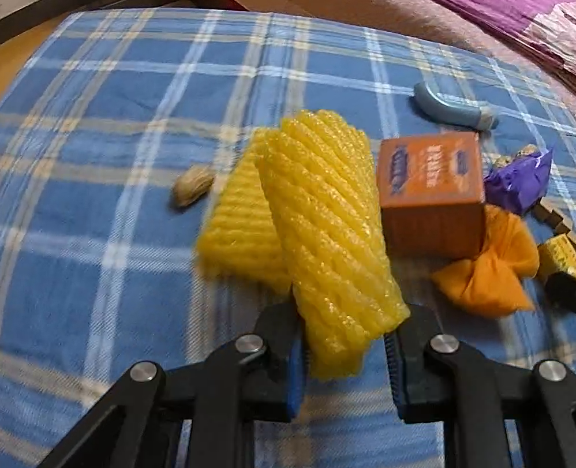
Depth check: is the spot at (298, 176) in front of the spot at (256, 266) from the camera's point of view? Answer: yes
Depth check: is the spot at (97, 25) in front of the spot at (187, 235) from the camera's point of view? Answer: no
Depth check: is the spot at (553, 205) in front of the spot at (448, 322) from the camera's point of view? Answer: no
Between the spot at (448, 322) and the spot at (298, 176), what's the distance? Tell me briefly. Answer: It's about 11cm.
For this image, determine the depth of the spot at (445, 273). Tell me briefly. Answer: Around 16cm.
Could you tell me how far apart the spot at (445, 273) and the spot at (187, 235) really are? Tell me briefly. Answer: I get 13cm.
